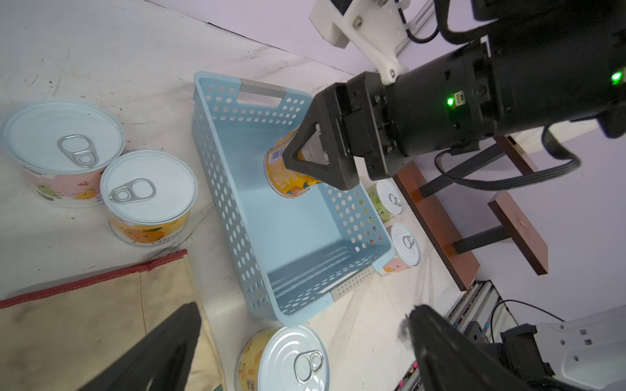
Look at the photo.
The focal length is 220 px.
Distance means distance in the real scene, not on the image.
The point at [377, 75] and the point at [506, 236] sit about 0.55 m from each other.
Straight-line distance, the point at [134, 204] to the point at [535, 53]: 0.29 m.
The range from the camera to the point at [377, 75] is 0.15 m.
distance from the point at [76, 187] to the point at [374, 138] is roughly 0.25 m
Looking through the camera, the point at [133, 249] is about 0.23 m away.
